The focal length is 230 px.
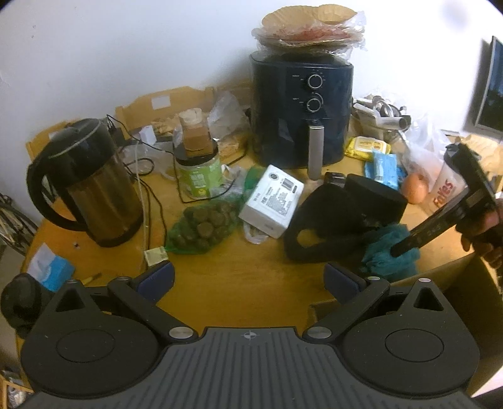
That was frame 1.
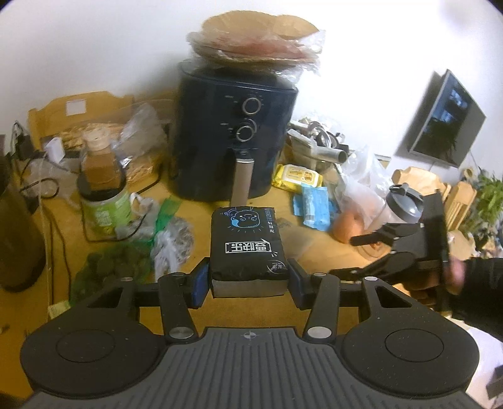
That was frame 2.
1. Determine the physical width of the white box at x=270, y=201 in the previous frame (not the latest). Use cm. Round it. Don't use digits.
eight centimetres
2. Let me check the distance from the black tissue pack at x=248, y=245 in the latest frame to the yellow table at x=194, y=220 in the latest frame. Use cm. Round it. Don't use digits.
thirty-five centimetres
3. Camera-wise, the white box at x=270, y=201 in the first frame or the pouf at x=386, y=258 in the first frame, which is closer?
the pouf
